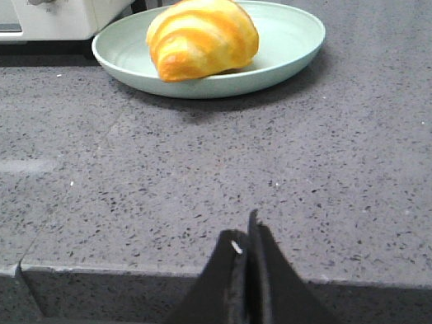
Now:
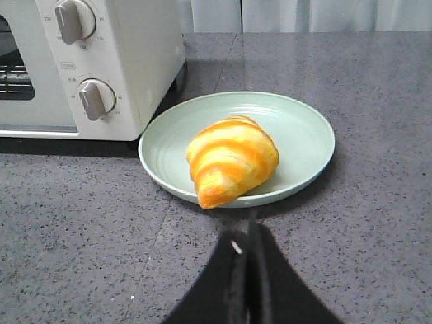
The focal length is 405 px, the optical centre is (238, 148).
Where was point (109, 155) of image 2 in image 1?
[61, 64]
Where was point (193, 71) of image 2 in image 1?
[167, 0]
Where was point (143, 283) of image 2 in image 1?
[88, 169]
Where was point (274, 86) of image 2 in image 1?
hidden
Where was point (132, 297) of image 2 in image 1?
[72, 183]
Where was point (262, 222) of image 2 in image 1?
[239, 112]
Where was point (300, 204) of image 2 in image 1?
[285, 97]
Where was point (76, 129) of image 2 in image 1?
[19, 28]
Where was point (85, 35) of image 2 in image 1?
out of view
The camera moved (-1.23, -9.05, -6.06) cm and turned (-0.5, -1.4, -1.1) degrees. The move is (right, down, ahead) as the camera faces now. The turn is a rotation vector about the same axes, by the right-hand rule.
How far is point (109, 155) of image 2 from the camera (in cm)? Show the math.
Same point in image 1: (61, 64)
Lens distortion: small
With the camera's turn undone = (61, 64) rotated by (0.5, 1.4, 1.1) degrees = (74, 58)
Shift in y = 58 − 155 = -97 px
Pixels from centre = 58 − 148 = -90 px
Depth = (focal length × move down − pixels from centre × move ahead) / shift = (405 × (-9.05) − (-90) × (-6.06)) / (-97) = (-3665.25 − 545.4) / (-97) = -4210.65 / (-97) = 43.4 cm
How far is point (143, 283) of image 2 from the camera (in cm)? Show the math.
Same point in image 1: (88, 169)
Lens distortion: small
With the camera's turn undone = (88, 169) rotated by (0.5, 1.4, 1.1) degrees = (99, 163)
Shift in y = 163 − 283 = -120 px
Pixels from centre = 163 − 148 = 15 px
Depth = (focal length × move down − pixels from centre × move ahead) / shift = (405 × (-9.05) − 15 × (-6.06)) / (-120) = (-3665.25 − (-90.9)) / (-120) = -3574.35 / (-120) = 29.8 cm
